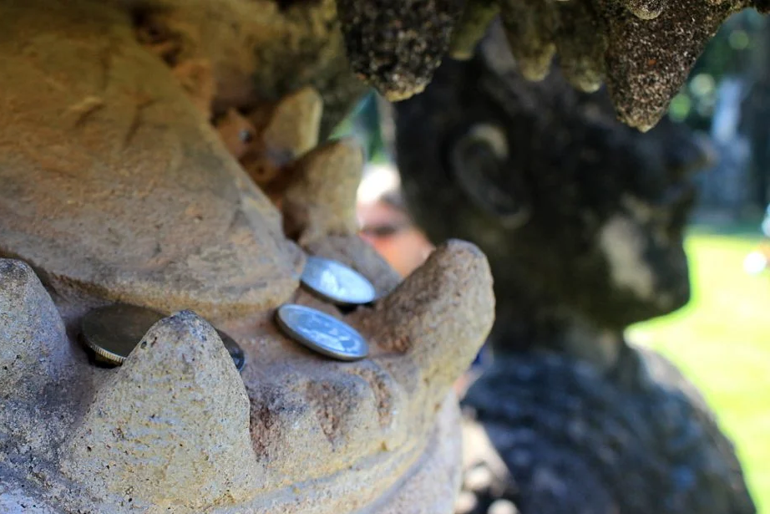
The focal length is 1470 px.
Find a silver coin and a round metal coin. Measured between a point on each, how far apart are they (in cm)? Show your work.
Silver coin: at (130, 331), depth: about 26.2 cm
Round metal coin: at (321, 333), depth: about 28.5 cm
Offset across the image: about 3.4 cm
Depth offset = 28.5 - 26.2 = 2.3 cm
Total distance = sqrt(offset across the image^2 + depth offset^2) = sqrt(3.4^2 + 2.3^2) = 4.1 cm
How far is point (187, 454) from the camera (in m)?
0.240
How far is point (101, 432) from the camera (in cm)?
23.9
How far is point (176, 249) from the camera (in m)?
0.282
